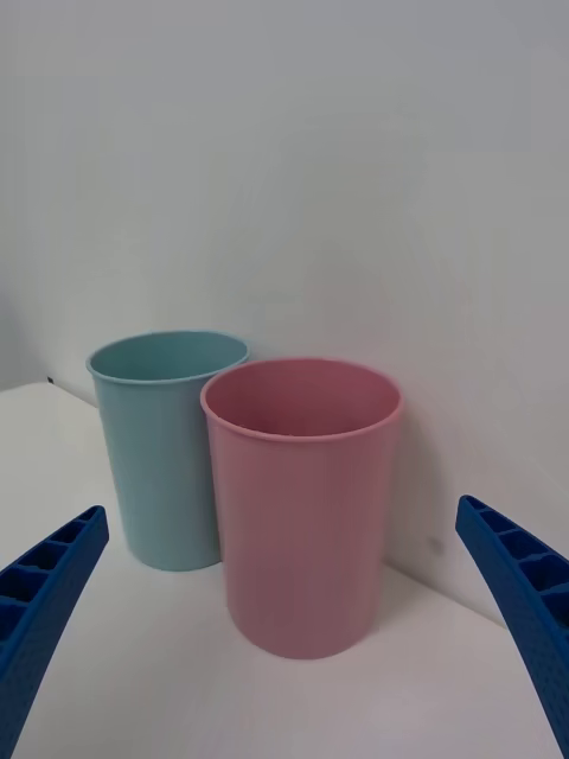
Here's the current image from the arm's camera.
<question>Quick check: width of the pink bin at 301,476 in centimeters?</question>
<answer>about 13.7 cm</answer>
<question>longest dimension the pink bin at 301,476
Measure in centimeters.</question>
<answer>about 26.4 cm</answer>
